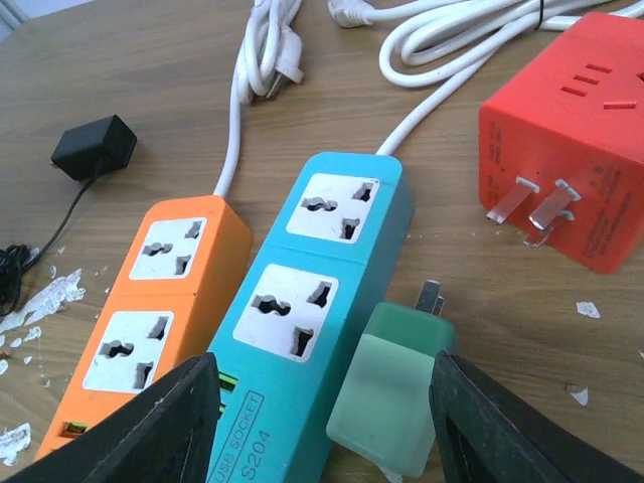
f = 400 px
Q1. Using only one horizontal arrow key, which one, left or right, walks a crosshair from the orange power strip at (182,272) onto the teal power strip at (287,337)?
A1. right

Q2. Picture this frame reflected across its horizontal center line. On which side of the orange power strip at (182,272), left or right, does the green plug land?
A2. right

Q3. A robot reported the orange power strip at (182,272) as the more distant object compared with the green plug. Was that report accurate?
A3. yes

